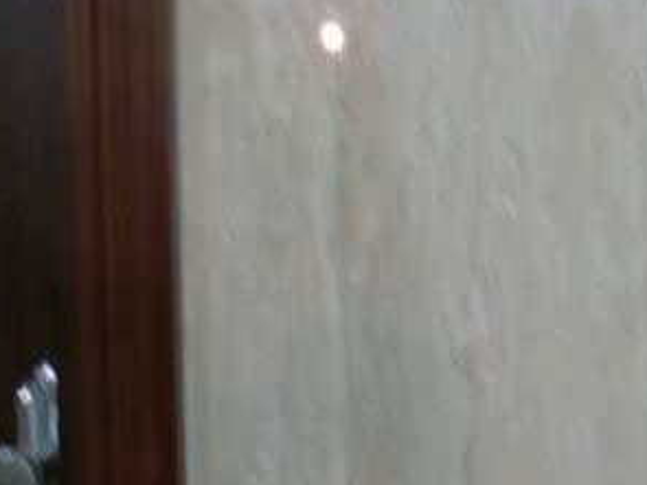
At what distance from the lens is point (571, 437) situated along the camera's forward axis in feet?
1.262

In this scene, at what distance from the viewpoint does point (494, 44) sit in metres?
0.392

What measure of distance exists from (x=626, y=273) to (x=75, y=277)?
29.6cm

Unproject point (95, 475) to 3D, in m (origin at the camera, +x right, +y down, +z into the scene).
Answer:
(-0.124, 0.095, 0.377)

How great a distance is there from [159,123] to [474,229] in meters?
0.172

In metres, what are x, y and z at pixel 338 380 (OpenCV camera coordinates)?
(0.009, 0.058, 0.392)

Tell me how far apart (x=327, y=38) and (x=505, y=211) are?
118mm

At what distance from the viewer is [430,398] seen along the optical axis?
389 millimetres

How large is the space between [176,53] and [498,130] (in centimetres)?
17.4

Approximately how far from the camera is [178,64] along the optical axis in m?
0.400

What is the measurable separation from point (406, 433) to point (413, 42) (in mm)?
158

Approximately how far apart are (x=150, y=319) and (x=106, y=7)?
4.92 inches

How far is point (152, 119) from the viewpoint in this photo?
0.378m

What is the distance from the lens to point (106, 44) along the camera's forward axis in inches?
15.17

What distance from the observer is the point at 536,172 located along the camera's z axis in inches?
15.32

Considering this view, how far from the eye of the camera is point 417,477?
388mm

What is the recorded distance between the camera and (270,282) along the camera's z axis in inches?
15.55

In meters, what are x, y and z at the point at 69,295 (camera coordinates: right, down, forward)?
(-0.140, 0.022, 0.390)
